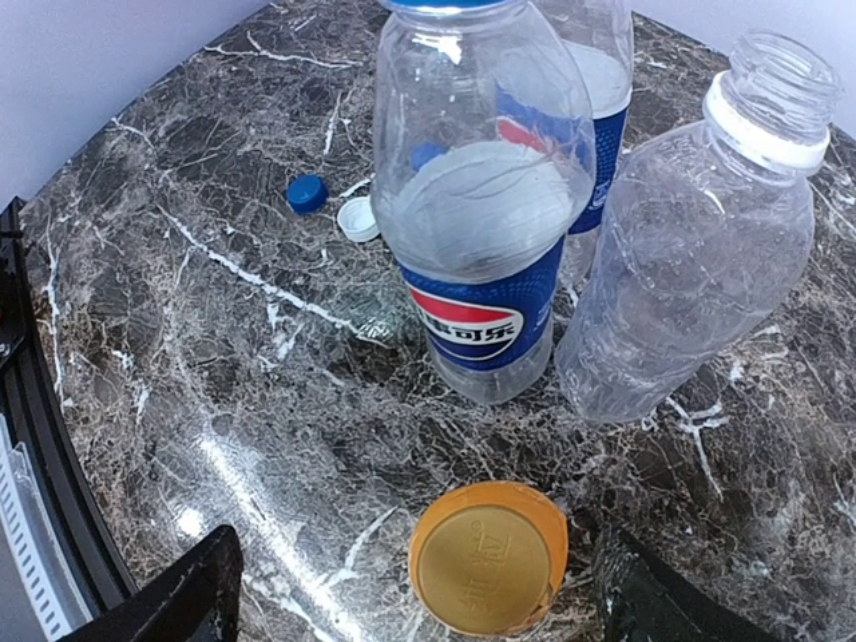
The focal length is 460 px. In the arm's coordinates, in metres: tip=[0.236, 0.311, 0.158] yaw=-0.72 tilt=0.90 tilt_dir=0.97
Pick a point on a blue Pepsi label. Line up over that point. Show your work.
Blue Pepsi label: pixel (483, 327)
Spot straight below the gripper: (433, 549)
Offset right in the image ~ 0.017 m
Offset up in the image ~ 0.071 m
Image right, in the arm's axes = (cos(yaw), sin(yaw)) = (cos(-0.72), sin(-0.72)) = (0.752, -0.659)
Image up, in the arm's axes = (-sin(yaw), cos(yaw)) = (0.659, 0.752)
Move = offset right * image right + offset up * image up = 0.017 * (0.752, -0.659) + 0.071 * (0.659, 0.752) = (0.060, 0.042) m
New position = tip + move = (0.236, 0.311) + (0.060, 0.042) = (0.296, 0.353) m
Distance to move = sqrt(0.060**2 + 0.042**2) = 0.073 m
Already lined up (within 0.02 m)? 0.073 >= 0.02, so no
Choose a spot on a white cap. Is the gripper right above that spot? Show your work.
White cap: pixel (355, 217)
Spot straight below the gripper: (433, 549)
Offset right in the image ~ -0.064 m
Offset up in the image ~ 0.210 m
Image right, in the arm's axes = (cos(yaw), sin(yaw)) = (cos(-0.72), sin(-0.72)) = (0.752, -0.659)
Image up, in the arm's axes = (-sin(yaw), cos(yaw)) = (0.659, 0.752)
Move = offset right * image right + offset up * image up = -0.064 * (0.752, -0.659) + 0.210 * (0.659, 0.752) = (0.090, 0.200) m
New position = tip + move = (0.236, 0.311) + (0.090, 0.200) = (0.326, 0.511) m
Distance to move = sqrt(0.090**2 + 0.200**2) = 0.219 m
Lined up (within 0.02 m)? 0.219 >= 0.02, so no
